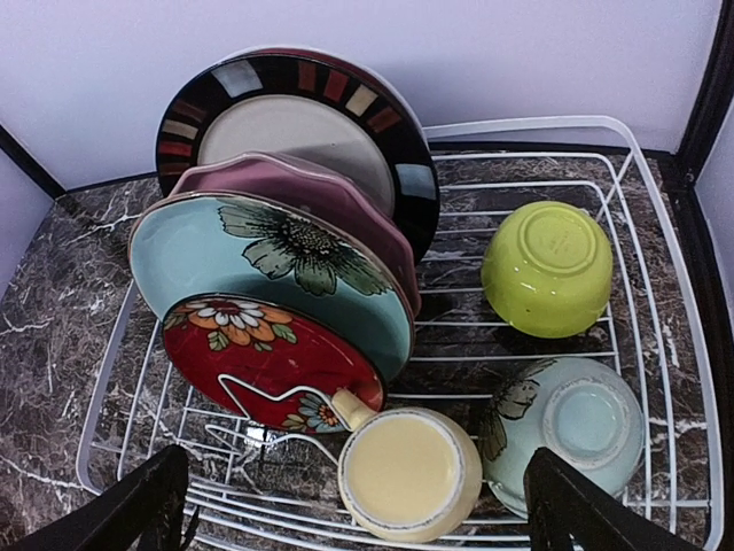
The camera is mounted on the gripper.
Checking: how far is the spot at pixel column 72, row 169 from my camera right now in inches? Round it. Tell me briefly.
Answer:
Roughly 26 inches.
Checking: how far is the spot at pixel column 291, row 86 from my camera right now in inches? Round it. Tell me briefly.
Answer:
Roughly 9 inches.
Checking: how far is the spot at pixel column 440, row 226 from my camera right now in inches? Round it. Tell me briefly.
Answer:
Roughly 15 inches.
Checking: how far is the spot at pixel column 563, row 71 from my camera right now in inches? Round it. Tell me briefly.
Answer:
Roughly 13 inches.
